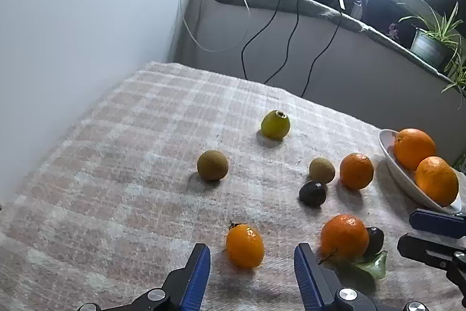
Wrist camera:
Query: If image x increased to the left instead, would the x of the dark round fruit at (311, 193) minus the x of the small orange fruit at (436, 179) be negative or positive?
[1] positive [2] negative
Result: 1
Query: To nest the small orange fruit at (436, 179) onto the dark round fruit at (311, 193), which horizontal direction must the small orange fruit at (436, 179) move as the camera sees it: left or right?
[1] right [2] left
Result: 2
